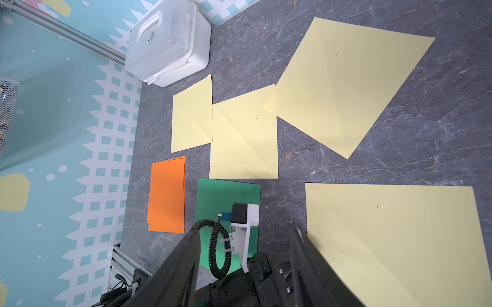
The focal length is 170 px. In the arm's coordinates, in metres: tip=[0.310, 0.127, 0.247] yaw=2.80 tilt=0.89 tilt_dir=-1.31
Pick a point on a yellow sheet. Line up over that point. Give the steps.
Yellow sheet: pixel (243, 147)
Spot straight below the gripper: (324, 211)
Offset right in the picture ≈ -0.161 m
Offset up in the picture ≈ 0.122 m
Picture right, in the arm's axes = (cos(yaw), sin(yaw)) = (cos(2.80), sin(2.80)) = (-0.942, 0.335)
Picture up, in the arm's axes = (-sin(yaw), cos(yaw)) = (-0.335, -0.942)
Move = offset right × picture right + offset up × picture up = -0.161 × (-0.942, 0.335) + 0.122 × (-0.335, -0.942) = (0.111, -0.169) m
Goal = tip + move = (0.310, 0.127) + (0.111, -0.169) = (0.421, -0.042) m
Distance to move = √(0.111² + (-0.169)²) = 0.202 m
Lined up already (within 0.02 m)? 0.202 ≥ 0.02, so no
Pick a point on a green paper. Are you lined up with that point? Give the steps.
Green paper: pixel (217, 193)
Spot straight below the gripper: (324, 211)
Offset right in the picture ≈ -0.239 m
Offset up in the picture ≈ 0.025 m
Picture right, in the arm's axes = (cos(yaw), sin(yaw)) = (cos(2.80), sin(2.80)) = (-0.942, 0.335)
Picture up, in the arm's axes = (-sin(yaw), cos(yaw)) = (-0.335, -0.942)
Move = offset right × picture right + offset up × picture up = -0.239 × (-0.942, 0.335) + 0.025 × (-0.335, -0.942) = (0.217, -0.104) m
Goal = tip + move = (0.310, 0.127) + (0.217, -0.104) = (0.527, 0.023) m
Distance to move = √(0.217² + (-0.104)²) = 0.241 m
Lined up (within 0.02 m)? 0.241 ≥ 0.02, so no
